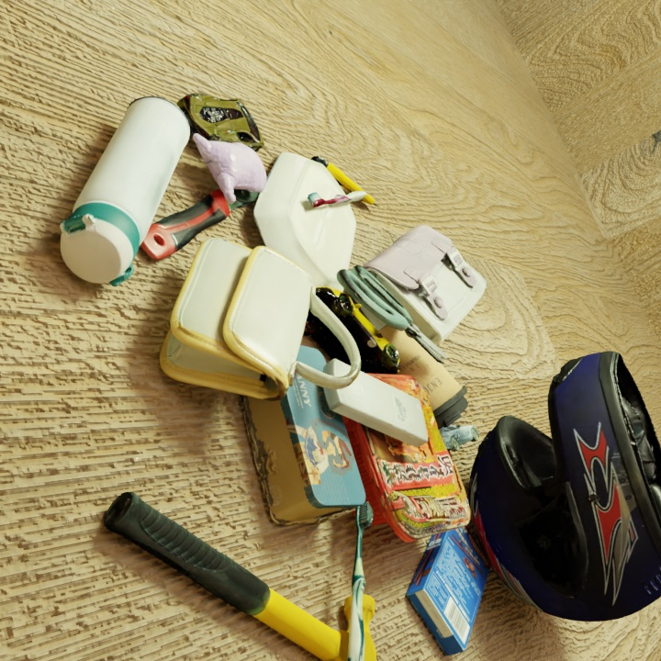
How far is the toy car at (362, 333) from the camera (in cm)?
97.1
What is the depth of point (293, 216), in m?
1.03
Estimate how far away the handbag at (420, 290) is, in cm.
115.6
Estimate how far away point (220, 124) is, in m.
0.97
